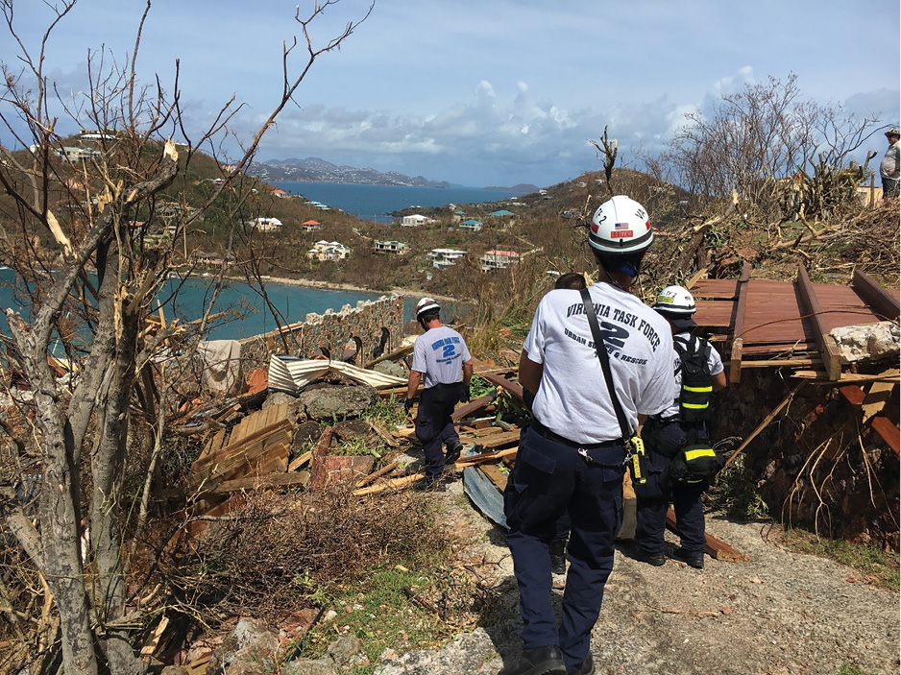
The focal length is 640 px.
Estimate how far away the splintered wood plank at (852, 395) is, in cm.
428.1
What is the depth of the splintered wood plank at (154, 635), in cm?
444.9
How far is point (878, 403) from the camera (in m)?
4.25
